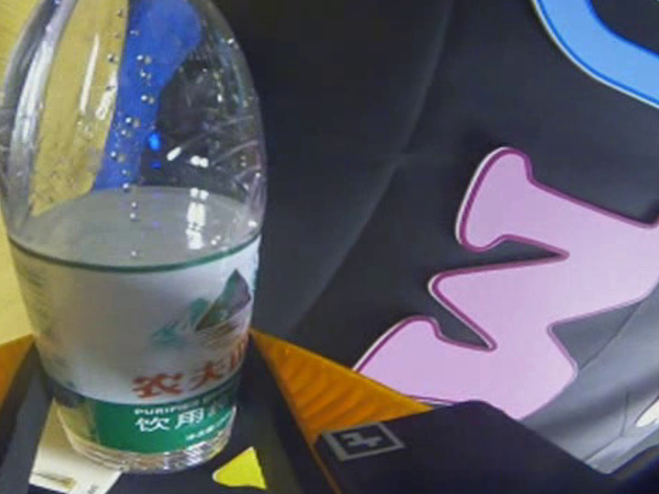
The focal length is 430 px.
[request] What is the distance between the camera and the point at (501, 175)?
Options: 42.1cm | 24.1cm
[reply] 42.1cm
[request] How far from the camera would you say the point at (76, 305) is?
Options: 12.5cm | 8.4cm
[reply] 8.4cm
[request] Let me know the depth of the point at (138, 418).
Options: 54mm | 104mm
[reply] 104mm
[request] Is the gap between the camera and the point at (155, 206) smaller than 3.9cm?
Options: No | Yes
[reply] No
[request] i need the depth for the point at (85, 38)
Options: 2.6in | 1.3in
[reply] 2.6in
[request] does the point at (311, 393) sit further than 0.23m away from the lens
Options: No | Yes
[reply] No
